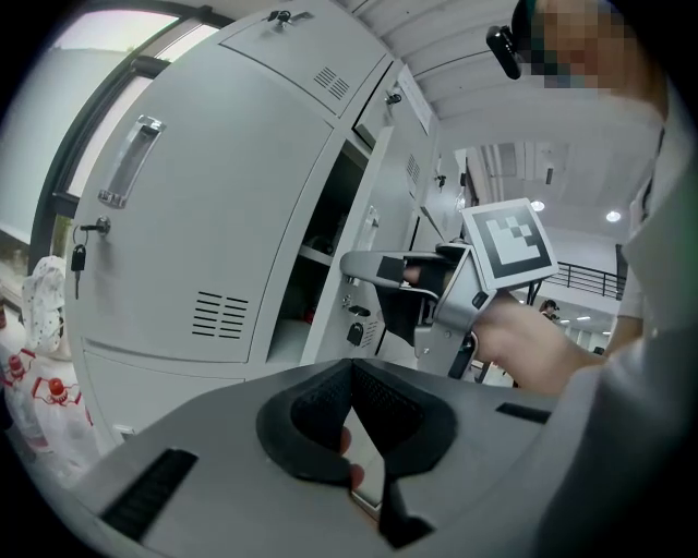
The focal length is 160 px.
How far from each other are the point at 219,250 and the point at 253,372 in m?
0.195

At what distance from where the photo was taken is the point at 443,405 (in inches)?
2.00

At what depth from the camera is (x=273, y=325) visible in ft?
0.775

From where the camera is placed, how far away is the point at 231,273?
18.5 centimetres

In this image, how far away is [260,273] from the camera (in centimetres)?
21.1

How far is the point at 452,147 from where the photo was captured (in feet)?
3.903

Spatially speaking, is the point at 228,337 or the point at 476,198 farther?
the point at 476,198

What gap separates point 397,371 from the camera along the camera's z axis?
0.280 ft

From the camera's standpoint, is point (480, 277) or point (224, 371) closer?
point (480, 277)

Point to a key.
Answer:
[77, 256]

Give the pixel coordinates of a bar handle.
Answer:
(129, 161)

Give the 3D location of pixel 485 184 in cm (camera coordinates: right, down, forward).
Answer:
(382.5, -265.2, 348.4)

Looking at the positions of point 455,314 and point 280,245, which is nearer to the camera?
point 455,314

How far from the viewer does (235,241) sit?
0.181 metres

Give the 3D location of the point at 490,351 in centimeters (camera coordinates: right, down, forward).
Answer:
(11.9, 6.3, 10.8)

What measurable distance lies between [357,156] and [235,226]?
0.861ft

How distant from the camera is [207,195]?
0.477 feet

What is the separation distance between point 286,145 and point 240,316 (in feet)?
0.835

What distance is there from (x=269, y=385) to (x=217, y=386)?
0.235m
